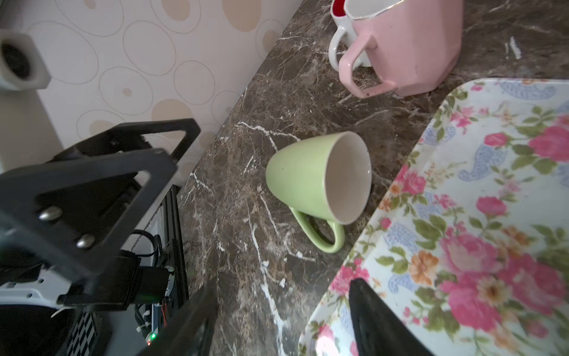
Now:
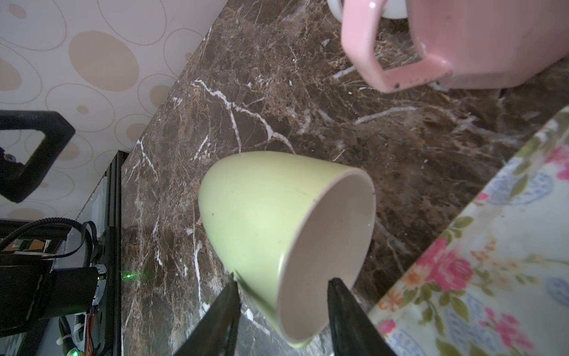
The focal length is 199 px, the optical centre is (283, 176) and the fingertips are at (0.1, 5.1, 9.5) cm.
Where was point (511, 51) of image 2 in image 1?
[416, 74]
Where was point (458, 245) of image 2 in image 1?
[416, 169]
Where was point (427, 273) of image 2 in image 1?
[402, 186]
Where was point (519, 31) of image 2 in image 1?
[413, 66]
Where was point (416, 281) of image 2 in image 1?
[397, 191]
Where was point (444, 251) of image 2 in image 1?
[408, 171]
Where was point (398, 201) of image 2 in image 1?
[384, 159]
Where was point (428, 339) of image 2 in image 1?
[409, 221]
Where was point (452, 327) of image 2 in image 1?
[420, 210]
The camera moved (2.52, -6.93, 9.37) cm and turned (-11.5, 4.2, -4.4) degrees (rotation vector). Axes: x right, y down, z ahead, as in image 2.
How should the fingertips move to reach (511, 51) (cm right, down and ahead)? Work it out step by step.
Match in image 1: (416, 74)
Lens distortion: small
With the camera's turn undone = (416, 74) rotated by (11.5, -4.2, 4.4) degrees = (420, 36)
Shift in x = 420 - 511 = -91 px
Pixels from centre = 420 - 283 = 137 px
Depth = (focal length * move right - pixels from centre * move ahead) / shift = (199 * 2.52 - 137 * 9.37) / (-91) = (501.48 - 1283.69) / (-91) = -782.21 / (-91) = 8.6 cm
Right of the camera ≈ 9.9 cm
Down from the camera ≈ -5.0 cm
From the fingertips = (right, down, depth) - fingertips = (9.9, -5.0, 8.6) - (0.1, 5.1, 9.5) = (9.8, -10.1, -0.9) cm
Between the fingers? no
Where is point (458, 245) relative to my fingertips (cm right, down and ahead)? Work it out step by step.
Match in image 1: (416, 169)
Lens distortion: small
With the camera's turn undone = (416, 169) rotated by (11.5, -4.2, 4.4) degrees = (400, 139)
Shift in y = 139 - 245 = -106 px
Pixels from centre = 139 - 176 = -37 px
Depth = (focal length * move down - pixels from centre * move ahead) / shift = (199 * (-6.93) - (-37) * 9.37) / (-106) = (-1379.07 - (-346.69)) / (-106) = -1032.38 / (-106) = 9.7 cm
Right of the camera ≈ 8.6 cm
Down from the camera ≈ 3.2 cm
From the fingertips = (right, down, depth) - fingertips = (8.6, 3.2, 9.7) - (0.1, 5.1, 9.5) = (8.5, -1.9, 0.2) cm
Between the fingers? no
